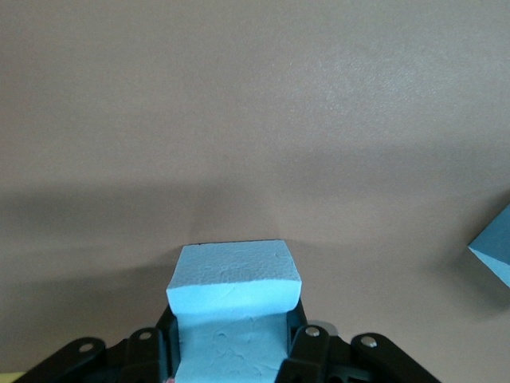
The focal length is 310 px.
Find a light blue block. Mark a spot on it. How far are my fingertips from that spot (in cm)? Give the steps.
Where the fingertips would meet: at (236, 305), depth ≈ 16.4 cm
Light blue block: at (233, 291), depth ≈ 12.6 cm
Ahead = object depth - fingertip depth = 12.6 - 16.4 = -3.8 cm
Right of the fingertips ≈ 0.1 cm
Down from the fingertips ≈ -1.9 cm
Straight-line distance = √(ahead² + right² + down²) = √((-3.8)² + 0.1² + (-1.9)²) = 4.2 cm
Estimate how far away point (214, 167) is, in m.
0.182
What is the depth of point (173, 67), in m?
0.173
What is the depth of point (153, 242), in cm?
18.7
